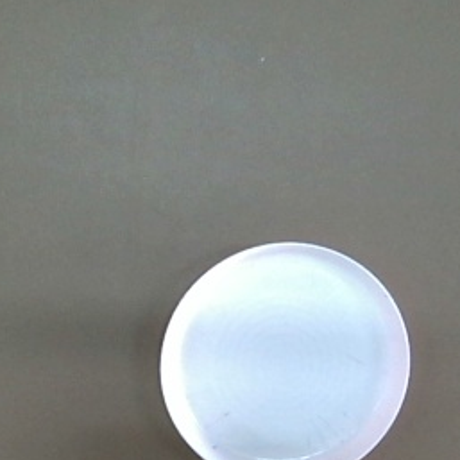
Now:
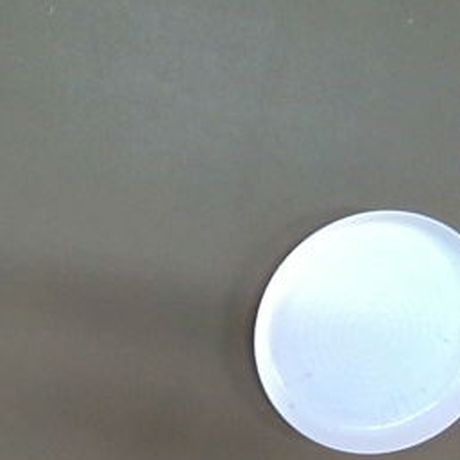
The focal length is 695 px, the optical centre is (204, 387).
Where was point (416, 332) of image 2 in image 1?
[326, 357]
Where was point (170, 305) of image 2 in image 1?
[79, 364]
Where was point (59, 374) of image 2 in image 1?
out of view
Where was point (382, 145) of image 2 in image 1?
[258, 181]
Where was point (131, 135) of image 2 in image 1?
[13, 208]
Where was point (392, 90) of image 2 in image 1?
[258, 127]
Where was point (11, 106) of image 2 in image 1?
out of view
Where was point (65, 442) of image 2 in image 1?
out of view
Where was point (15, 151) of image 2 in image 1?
out of view
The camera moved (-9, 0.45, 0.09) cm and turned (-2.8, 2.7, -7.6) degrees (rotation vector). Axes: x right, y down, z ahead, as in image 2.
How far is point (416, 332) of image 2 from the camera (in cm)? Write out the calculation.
Match in image 1: (326, 357)
Lens distortion: small
With the camera's turn undone = (326, 357) rotated by (2.8, -2.7, 7.6) degrees = (298, 338)
Disparity in x = 298 − 416 = -118 px
Pixels from centre = 298 − 204 = 94 px
Depth = (focal length × move right − pixels from centre × move ahead) / disparity = (695 × (-9) − 94 × 0.09) / (-118) = (-6255 − 8.46) / (-118) = -6263.46 / (-118) = 53.1 cm
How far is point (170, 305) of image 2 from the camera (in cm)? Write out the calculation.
Match in image 1: (79, 364)
Lens distortion: small
With the camera's turn undone = (79, 364) rotated by (2.8, -2.7, 7.6) degrees = (51, 311)
Disparity in x = 51 − 170 = -119 px
Pixels from centre = 51 − 204 = -153 px
Depth = (focal length × move right − pixels from centre × move ahead) / disparity = (695 × (-9) − (-153) × 0.09) / (-119) = (-6255 − (-13.77)) / (-119) = -6241.23 / (-119) = 52.4 cm
